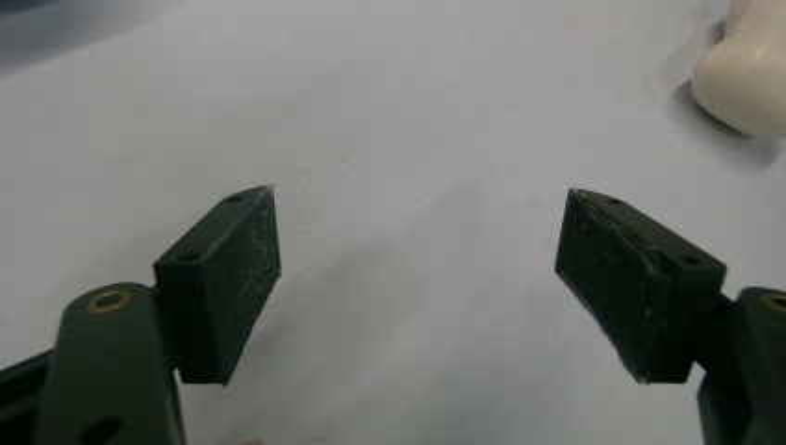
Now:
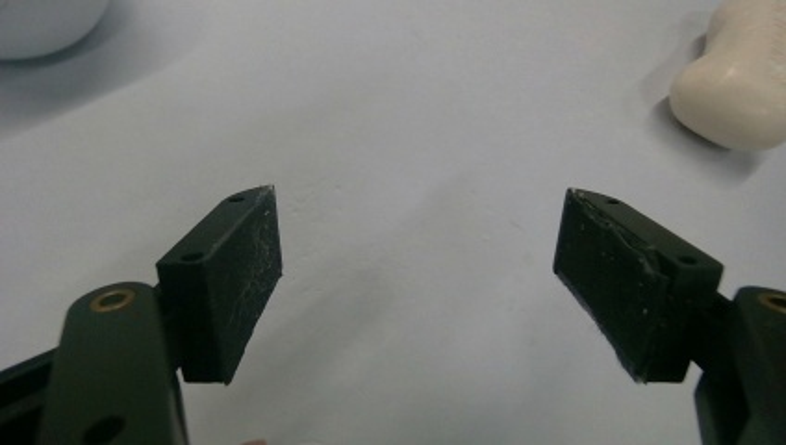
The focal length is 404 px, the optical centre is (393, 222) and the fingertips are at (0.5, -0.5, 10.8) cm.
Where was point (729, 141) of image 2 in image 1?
[752, 128]
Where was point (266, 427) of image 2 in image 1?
[263, 426]
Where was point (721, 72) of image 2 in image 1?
[750, 53]
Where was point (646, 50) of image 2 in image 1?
[664, 34]
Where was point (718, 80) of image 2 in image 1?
[747, 61]
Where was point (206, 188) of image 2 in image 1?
[196, 168]
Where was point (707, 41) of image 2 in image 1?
[726, 26]
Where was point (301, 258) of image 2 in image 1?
[302, 237]
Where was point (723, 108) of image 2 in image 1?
[752, 91]
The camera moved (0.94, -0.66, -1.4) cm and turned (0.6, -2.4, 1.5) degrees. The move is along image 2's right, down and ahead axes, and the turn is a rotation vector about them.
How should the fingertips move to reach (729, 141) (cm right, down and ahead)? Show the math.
Same point in image 1: (752, 128)
Lens distortion: small
Corrected for the turn = (752, 128) rotated by (-0.6, 2.4, -1.5) degrees = (780, 119)
Parallax in x = 780 - 729 = 51 px
Pixels from centre = 780 - 393 = 387 px
Depth = (focal length · move right - pixels from centre · move ahead) / parallax = (404 · 0.94 - 387 · (-1.4)) / 51 = (379.76 - (-541.8)) / 51 = 921.56 / 51 = 18.1 cm
Right of the camera ≈ 15.3 cm
Down from the camera ≈ -3.7 cm
Offset = (right, down, depth) - fingertips = (15.3, -3.7, 18.1) - (0.5, -0.5, 10.8) = (14.8, -3.2, 7.3) cm
Is that point where the fingertips would close? no
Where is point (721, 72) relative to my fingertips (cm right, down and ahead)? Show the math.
Same point in image 1: (750, 53)
Lens distortion: small
Corrected for the turn = (750, 53) rotated by (-0.6, 2.4, -1.5) degrees = (775, 42)
Parallax in x = 775 - 721 = 54 px
Pixels from centre = 775 - 393 = 382 px
Depth = (focal length · move right - pixels from centre · move ahead) / parallax = (404 · 0.94 - 382 · (-1.4)) / 54 = (379.76 - (-534.8)) / 54 = 914.56 / 54 = 16.9 cm
Right of the camera ≈ 13.9 cm
Down from the camera ≈ -6.4 cm
Offset = (right, down, depth) - fingertips = (13.9, -6.4, 16.9) - (0.5, -0.5, 10.8) = (13.4, -5.9, 6.1) cm
Is that point where the fingertips would close? no
